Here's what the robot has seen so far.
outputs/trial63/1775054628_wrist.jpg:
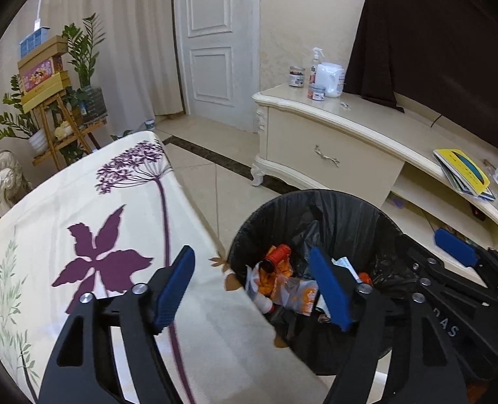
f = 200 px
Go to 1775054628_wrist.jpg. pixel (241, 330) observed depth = 11 centimetres
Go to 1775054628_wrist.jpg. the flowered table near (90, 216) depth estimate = 18 centimetres
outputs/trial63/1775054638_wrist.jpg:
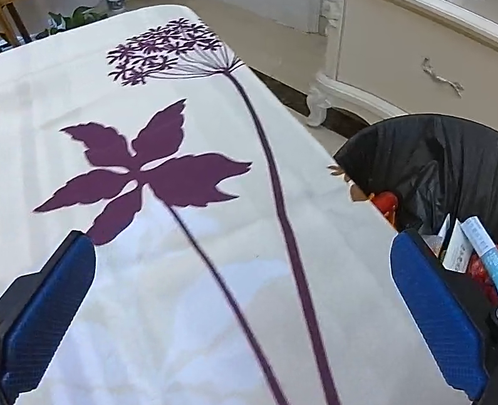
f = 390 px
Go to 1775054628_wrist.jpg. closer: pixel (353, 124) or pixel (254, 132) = pixel (353, 124)
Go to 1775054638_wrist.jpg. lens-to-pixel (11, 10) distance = 108 centimetres
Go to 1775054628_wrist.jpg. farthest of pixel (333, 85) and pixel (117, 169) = pixel (333, 85)
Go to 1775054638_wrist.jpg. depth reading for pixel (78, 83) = 31 centimetres
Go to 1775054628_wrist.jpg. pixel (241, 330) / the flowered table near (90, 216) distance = 21 centimetres
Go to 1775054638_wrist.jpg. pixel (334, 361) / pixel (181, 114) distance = 19 centimetres
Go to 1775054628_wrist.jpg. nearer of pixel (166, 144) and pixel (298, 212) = pixel (298, 212)
